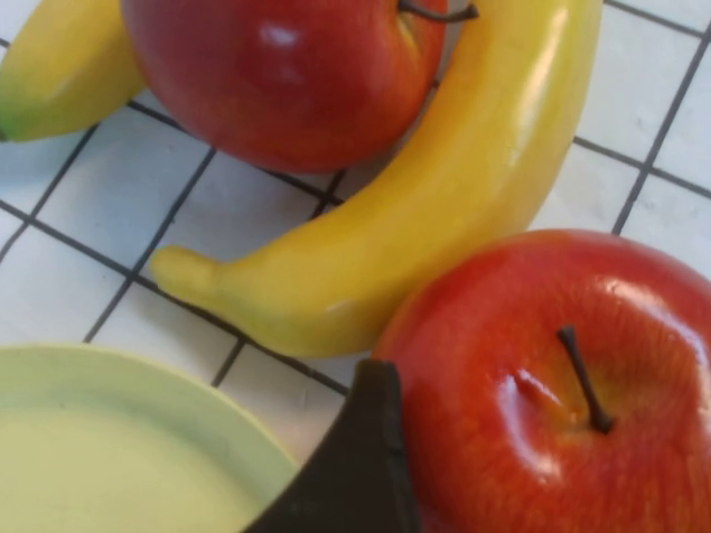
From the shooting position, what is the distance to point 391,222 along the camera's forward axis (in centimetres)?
15.9

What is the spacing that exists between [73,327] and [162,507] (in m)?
0.059

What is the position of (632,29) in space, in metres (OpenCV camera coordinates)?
(0.081, -0.070, 0.202)

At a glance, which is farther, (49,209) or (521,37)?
(49,209)

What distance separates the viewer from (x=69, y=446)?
0.185m

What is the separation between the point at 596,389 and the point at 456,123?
7.9 cm

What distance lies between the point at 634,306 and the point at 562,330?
0.039 ft

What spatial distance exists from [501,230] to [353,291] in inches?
1.48

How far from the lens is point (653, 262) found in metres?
0.112

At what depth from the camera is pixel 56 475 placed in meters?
0.184

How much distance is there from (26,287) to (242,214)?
0.068 metres

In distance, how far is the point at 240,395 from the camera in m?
0.185

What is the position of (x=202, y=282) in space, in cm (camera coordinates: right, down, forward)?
(-4.0, 0.4, 17.5)

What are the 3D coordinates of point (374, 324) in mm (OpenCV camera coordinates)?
(4, 14, 159)

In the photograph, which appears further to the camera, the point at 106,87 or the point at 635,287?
the point at 106,87

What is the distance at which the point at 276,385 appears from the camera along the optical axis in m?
0.185

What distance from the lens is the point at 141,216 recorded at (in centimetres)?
20.4

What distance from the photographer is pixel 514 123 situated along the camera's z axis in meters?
0.158

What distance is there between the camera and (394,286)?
156 mm

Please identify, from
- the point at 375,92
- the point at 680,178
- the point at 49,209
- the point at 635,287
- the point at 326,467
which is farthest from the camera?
the point at 49,209

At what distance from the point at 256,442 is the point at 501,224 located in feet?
0.262

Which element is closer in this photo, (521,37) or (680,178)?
(521,37)

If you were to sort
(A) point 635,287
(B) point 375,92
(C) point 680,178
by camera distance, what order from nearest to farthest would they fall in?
(A) point 635,287
(B) point 375,92
(C) point 680,178
